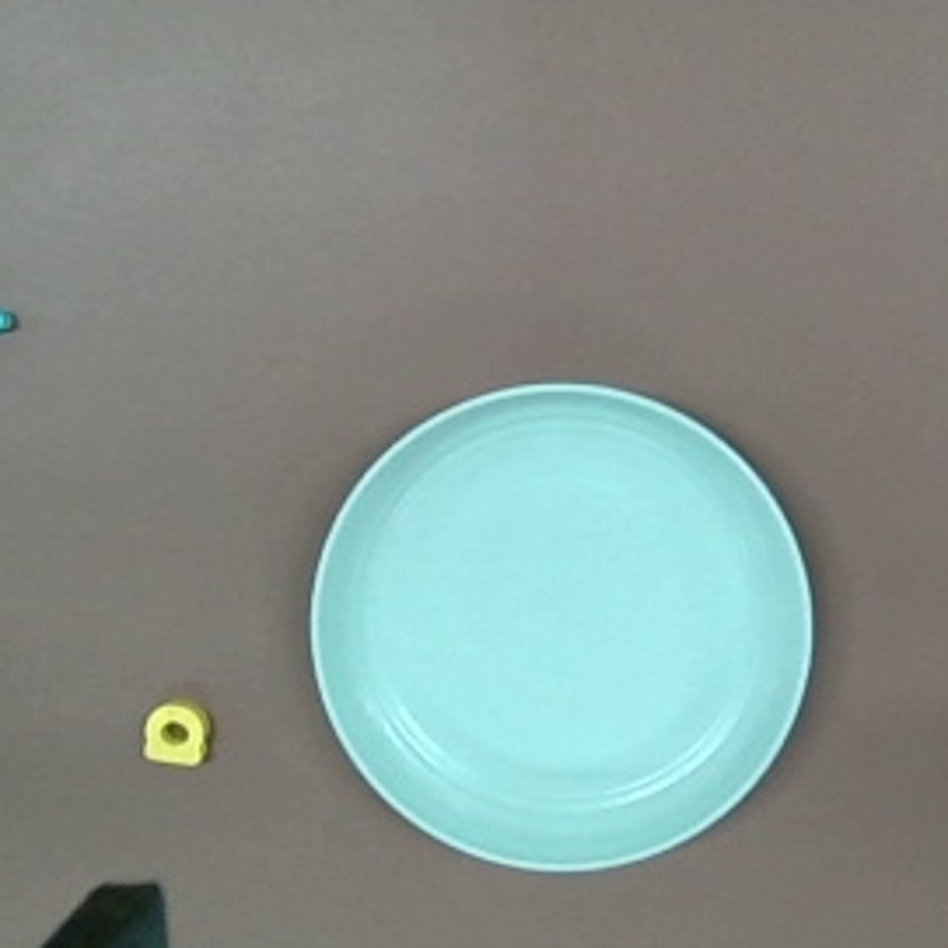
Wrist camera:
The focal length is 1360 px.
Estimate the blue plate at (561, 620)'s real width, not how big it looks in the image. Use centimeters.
19.7 cm
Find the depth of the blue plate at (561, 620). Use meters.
0.557 m
